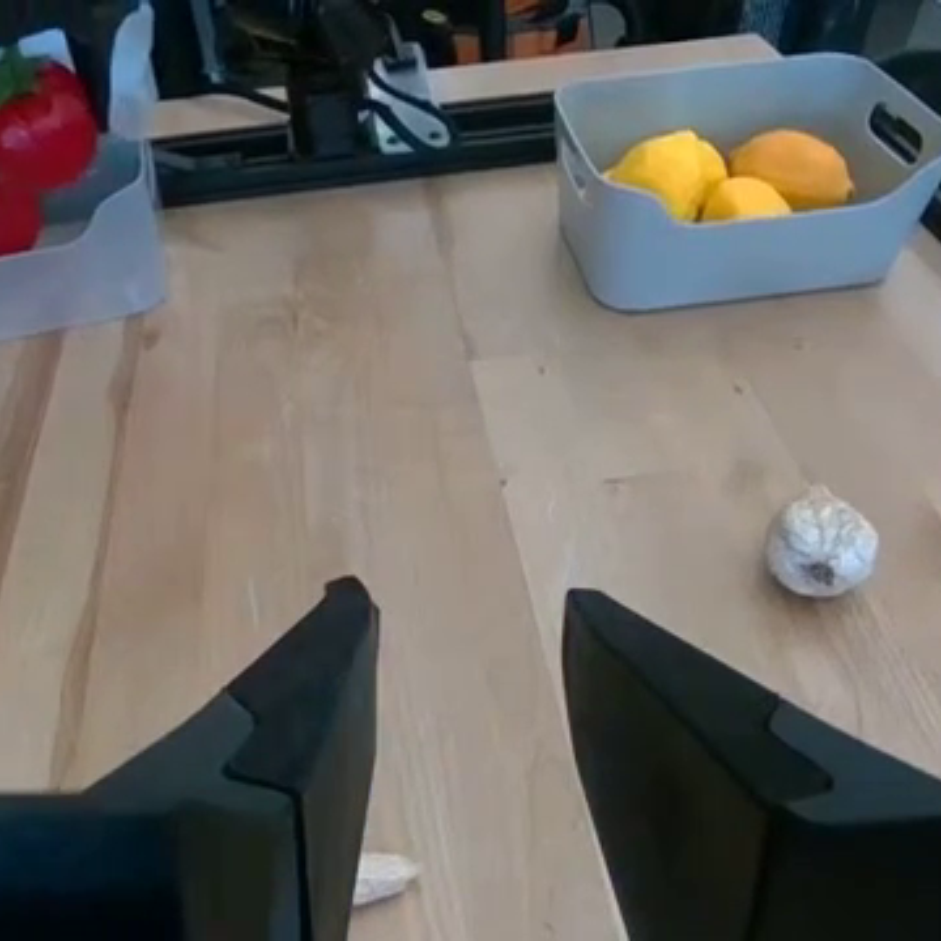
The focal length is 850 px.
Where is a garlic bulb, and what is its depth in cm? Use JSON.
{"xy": [822, 539], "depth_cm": 32.8}
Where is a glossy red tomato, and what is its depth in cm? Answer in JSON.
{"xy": [32, 121], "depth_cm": 44.2}
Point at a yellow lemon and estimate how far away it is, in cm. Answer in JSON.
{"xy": [746, 197], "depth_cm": 47.9}
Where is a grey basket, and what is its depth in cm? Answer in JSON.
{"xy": [660, 262], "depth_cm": 45.6}
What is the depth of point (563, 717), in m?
0.32
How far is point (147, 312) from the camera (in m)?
0.52
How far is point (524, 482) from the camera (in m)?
0.41
